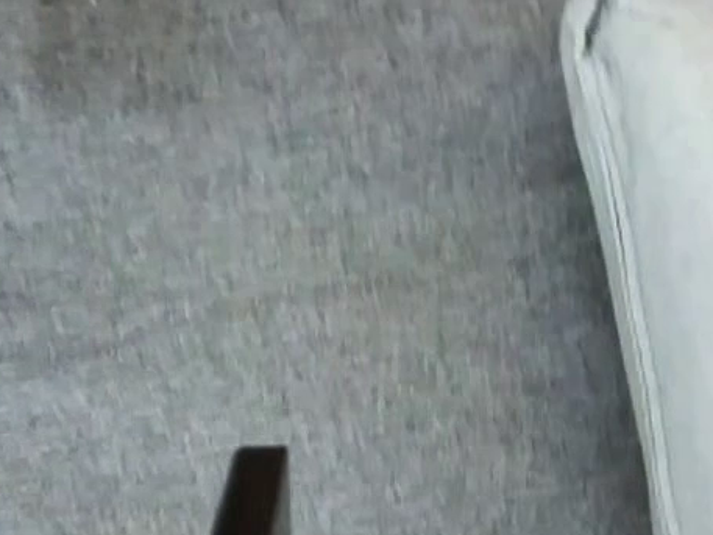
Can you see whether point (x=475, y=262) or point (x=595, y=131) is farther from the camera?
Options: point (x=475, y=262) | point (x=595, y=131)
point (x=475, y=262)

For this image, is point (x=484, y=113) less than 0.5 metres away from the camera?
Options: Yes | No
No

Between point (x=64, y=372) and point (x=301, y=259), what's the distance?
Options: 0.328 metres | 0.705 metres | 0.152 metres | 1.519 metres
0.152 metres

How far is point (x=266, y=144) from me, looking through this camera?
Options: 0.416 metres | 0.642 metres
0.642 metres

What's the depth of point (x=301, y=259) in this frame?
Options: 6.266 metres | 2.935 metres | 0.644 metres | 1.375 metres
0.644 metres

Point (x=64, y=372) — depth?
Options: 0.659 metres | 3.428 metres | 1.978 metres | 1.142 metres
0.659 metres

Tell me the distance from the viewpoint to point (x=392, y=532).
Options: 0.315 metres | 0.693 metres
0.693 metres

